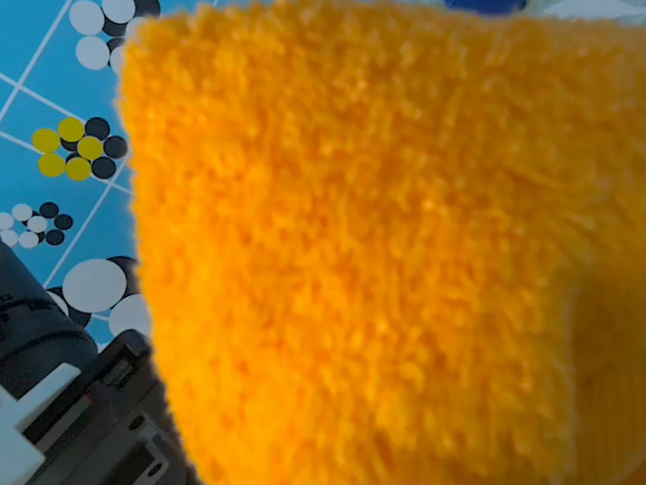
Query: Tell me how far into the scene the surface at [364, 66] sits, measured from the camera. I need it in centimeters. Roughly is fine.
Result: 6
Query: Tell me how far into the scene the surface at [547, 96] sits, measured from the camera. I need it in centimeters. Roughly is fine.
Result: 5
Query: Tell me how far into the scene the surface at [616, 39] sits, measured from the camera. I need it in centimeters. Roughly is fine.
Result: 6
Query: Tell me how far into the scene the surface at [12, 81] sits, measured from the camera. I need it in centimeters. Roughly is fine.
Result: 65
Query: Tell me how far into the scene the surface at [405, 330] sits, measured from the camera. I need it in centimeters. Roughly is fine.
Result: 5
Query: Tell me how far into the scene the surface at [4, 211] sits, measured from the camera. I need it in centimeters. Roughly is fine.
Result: 70
